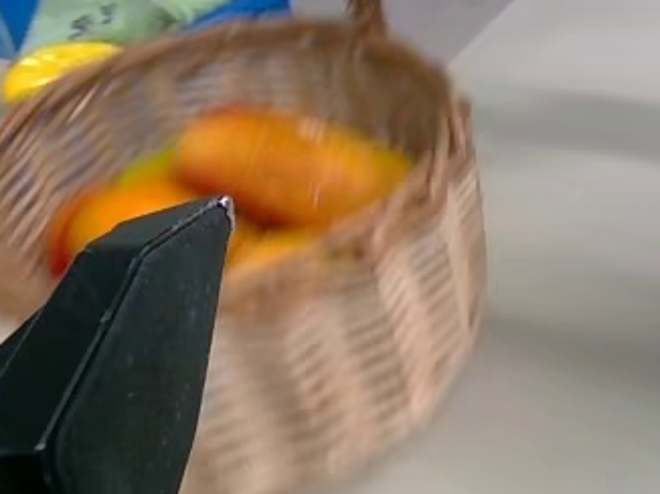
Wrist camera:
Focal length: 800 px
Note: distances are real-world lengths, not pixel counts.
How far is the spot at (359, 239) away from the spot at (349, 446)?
They're about 7 cm apart.
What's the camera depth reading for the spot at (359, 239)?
About 23 cm from the camera.
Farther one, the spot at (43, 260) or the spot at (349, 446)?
The spot at (43, 260) is further away.
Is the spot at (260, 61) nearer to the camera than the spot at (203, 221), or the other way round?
The spot at (203, 221) is in front.
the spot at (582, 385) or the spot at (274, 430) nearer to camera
The nearer one is the spot at (274, 430).
